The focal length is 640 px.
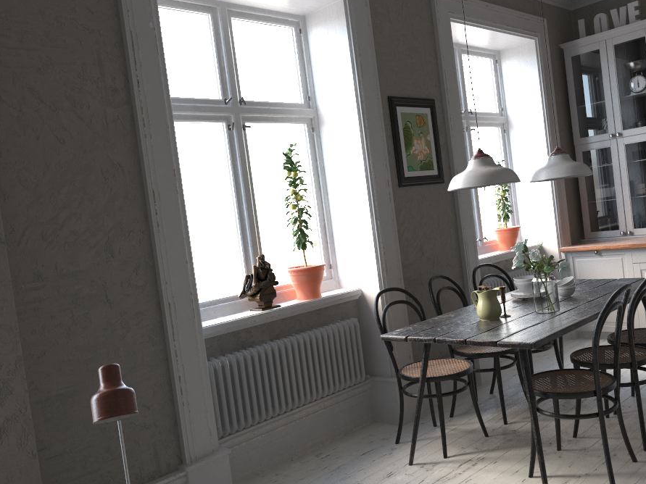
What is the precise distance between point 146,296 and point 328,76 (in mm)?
2022

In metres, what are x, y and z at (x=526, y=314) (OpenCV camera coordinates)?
(1.12, 0.40, 3.51)

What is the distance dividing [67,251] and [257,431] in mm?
1508

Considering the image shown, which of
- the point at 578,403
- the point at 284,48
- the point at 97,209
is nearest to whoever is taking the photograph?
the point at 97,209

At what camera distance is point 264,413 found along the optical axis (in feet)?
11.8

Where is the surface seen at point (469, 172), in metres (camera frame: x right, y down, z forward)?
(0.75, -0.35, 3.27)

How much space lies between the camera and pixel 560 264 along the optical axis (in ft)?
11.0

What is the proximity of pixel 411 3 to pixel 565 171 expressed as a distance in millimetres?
1696

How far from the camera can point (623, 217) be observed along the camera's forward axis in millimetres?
5843

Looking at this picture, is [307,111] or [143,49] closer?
[143,49]

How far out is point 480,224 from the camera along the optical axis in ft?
18.6

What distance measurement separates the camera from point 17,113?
2.68 metres

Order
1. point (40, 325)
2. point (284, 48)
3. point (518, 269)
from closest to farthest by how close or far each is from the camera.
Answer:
point (40, 325), point (518, 269), point (284, 48)

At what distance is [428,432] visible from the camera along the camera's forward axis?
3.95 meters

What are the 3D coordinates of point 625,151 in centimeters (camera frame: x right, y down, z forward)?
(275, -83, 577)

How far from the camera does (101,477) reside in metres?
2.82

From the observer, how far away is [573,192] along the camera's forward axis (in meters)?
6.16

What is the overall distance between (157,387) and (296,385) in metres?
1.01

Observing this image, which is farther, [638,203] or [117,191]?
[638,203]

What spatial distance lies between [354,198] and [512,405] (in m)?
1.73

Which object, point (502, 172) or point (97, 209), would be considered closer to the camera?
point (97, 209)

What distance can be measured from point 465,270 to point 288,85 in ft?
16.8

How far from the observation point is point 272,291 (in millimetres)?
3809
